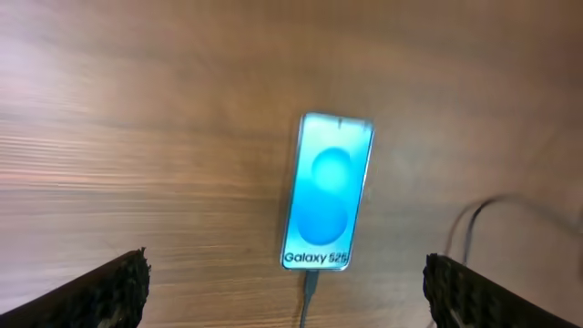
fingertips—the phone seen at (330, 192) distance in m? Answer: 0.186
